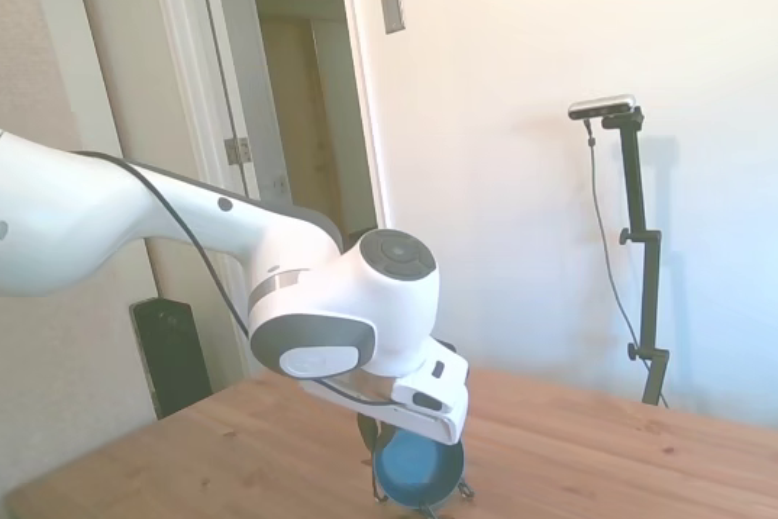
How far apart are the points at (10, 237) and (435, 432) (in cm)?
44.2
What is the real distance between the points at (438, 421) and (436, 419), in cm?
0.3
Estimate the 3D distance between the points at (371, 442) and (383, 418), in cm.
7.7
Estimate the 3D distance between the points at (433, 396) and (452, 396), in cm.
2.1
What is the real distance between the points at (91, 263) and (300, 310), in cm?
15.9
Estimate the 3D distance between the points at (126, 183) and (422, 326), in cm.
27.2
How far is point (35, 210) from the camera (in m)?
0.368
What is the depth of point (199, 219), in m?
0.521
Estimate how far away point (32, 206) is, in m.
0.367
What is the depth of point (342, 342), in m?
0.495
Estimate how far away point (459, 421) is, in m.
0.610
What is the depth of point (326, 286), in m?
0.494
